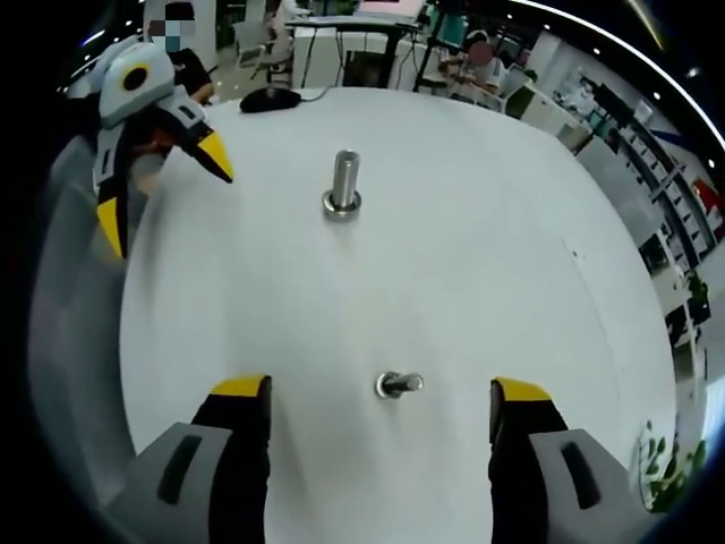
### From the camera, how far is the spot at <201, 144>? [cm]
13.5

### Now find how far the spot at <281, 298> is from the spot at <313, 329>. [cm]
3.5

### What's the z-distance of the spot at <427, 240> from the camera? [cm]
22.5

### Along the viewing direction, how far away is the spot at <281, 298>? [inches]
6.9

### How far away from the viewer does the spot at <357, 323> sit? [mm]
177

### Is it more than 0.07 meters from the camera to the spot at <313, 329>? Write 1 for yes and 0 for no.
1

